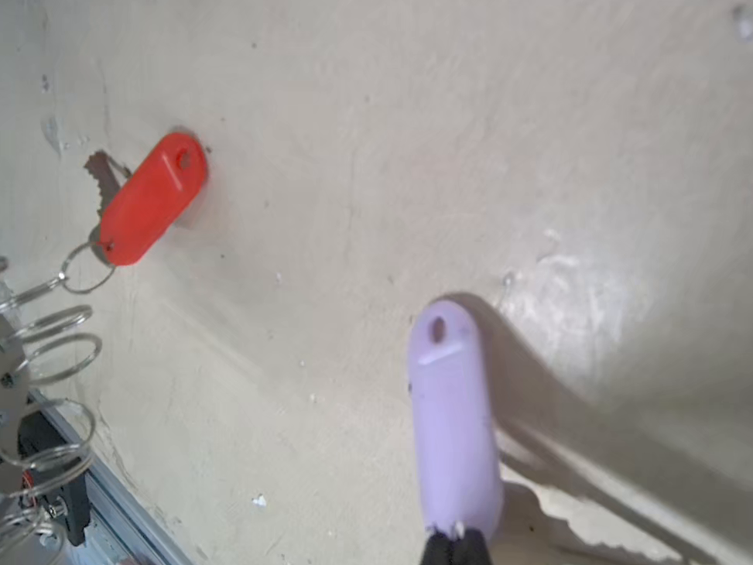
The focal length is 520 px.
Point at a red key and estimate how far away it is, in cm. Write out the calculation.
Location: (169, 177)
Edge pixels: (104, 256), (199, 143)
Size in pixels = √((199 − 104)² + (256 − 143)²) = 148 px
Physical size ≈ 4.8 cm
Distance = focal length × physical size ÷ size in pixels = 520 × 4.8 ÷ 148 = 16.9 cm
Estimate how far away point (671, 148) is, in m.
0.085
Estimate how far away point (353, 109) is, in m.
0.121
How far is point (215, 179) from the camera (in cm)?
16.0
